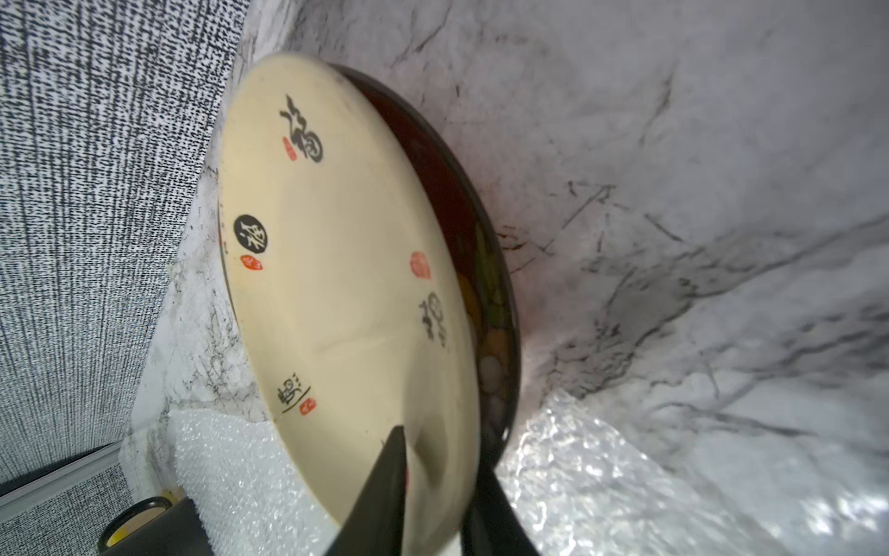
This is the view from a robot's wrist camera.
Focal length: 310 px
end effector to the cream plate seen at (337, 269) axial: 47 mm
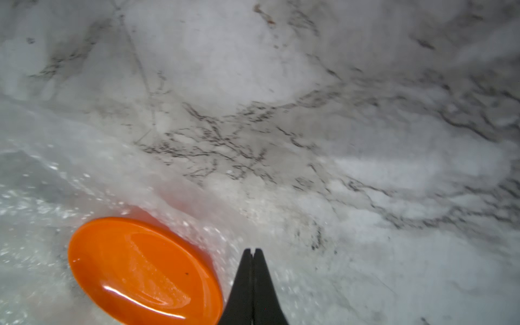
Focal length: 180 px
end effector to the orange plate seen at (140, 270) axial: 64 mm
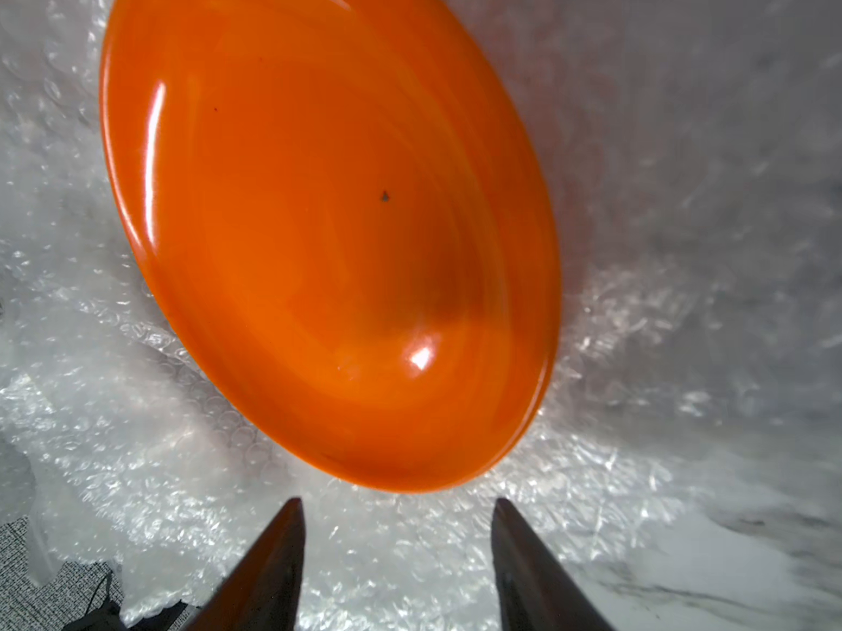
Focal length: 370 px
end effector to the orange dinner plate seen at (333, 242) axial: 38 mm
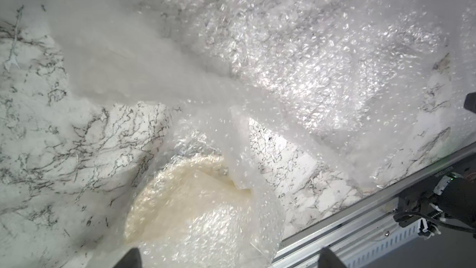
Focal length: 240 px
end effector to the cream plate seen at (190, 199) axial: 107 mm
